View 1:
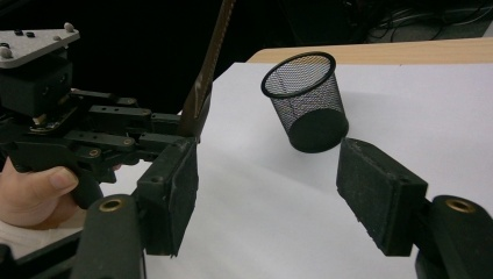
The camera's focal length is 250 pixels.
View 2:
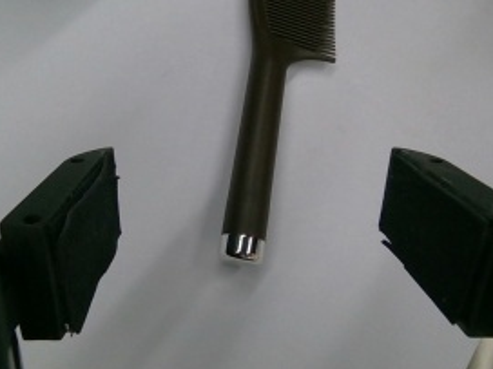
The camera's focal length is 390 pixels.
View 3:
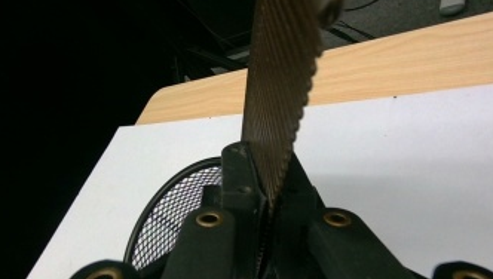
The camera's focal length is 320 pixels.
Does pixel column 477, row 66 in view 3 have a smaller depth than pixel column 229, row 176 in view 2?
no
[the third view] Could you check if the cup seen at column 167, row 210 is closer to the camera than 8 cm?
no
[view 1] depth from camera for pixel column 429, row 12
150.7 cm
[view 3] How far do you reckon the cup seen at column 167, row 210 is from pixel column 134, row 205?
19.4 cm
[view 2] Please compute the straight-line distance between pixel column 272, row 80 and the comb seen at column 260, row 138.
3.3 cm
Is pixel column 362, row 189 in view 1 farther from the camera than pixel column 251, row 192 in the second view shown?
no
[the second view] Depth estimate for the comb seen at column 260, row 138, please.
17.7 cm
